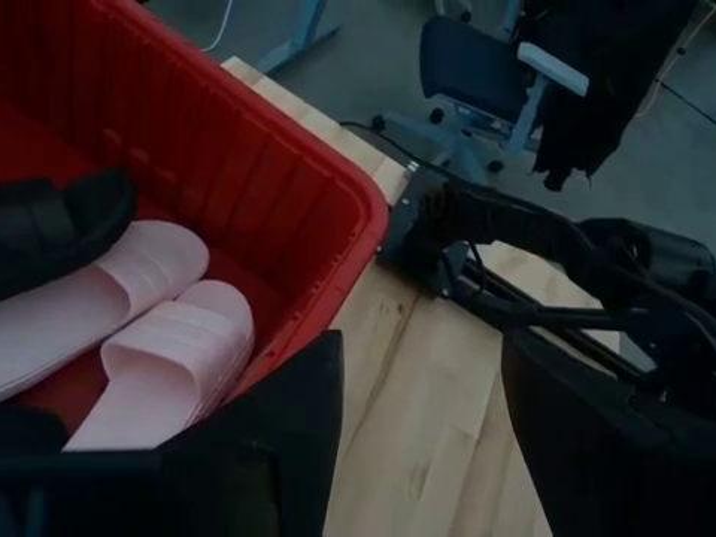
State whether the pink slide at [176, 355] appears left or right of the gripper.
Left!
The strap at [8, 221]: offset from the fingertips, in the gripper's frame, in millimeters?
The fingertips will meet the strap at [8, 221] after a gripper-frame move of 278 mm to the left, 27 mm down and 237 mm forward.
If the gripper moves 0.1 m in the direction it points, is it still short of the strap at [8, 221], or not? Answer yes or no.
yes
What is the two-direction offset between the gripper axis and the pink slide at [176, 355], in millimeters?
It's 173 mm to the left and 136 mm down.
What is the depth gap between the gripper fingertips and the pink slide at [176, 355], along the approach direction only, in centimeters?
The pink slide at [176, 355] is 23.9 cm ahead.
